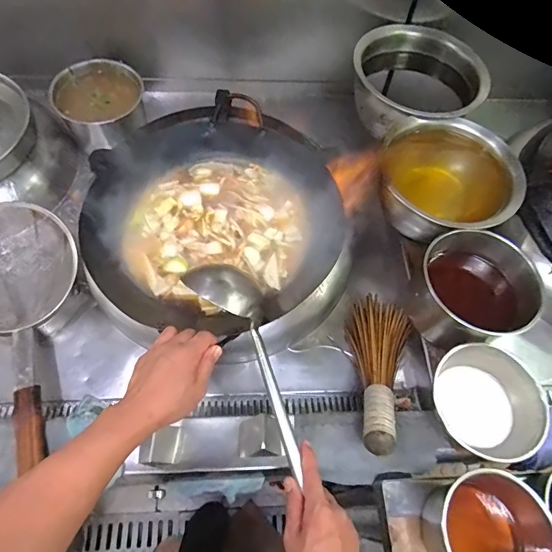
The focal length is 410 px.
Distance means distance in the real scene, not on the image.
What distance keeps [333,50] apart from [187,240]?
0.65m

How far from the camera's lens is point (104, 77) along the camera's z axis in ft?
2.98

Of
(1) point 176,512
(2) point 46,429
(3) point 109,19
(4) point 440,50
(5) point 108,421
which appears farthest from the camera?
(1) point 176,512

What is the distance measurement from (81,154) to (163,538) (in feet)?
3.65

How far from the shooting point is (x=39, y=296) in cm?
75.2

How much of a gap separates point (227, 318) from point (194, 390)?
7.76 inches

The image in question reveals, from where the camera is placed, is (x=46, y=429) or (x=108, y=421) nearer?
(x=108, y=421)

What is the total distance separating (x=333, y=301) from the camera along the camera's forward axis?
0.80 metres

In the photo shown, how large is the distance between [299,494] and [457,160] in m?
0.63

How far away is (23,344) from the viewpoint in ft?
2.29

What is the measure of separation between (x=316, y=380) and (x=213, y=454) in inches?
9.31

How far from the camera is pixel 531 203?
0.79 metres

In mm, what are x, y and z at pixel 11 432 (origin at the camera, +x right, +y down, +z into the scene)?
(-399, 235, 613)

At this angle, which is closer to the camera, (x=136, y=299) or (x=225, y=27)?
(x=136, y=299)

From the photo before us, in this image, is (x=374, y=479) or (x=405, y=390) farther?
(x=405, y=390)

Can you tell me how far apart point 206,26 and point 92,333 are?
0.81 m

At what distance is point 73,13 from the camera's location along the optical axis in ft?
3.08

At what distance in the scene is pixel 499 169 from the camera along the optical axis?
2.369 ft

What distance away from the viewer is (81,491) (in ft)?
1.29

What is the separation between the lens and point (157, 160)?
0.72 m

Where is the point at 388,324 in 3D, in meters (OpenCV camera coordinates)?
(0.206, 0.088, 0.748)

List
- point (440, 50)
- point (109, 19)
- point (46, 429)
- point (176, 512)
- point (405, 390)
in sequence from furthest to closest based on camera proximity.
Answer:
point (176, 512) → point (109, 19) → point (440, 50) → point (405, 390) → point (46, 429)

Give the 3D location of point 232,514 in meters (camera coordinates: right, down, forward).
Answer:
(-0.135, 0.746, 1.276)
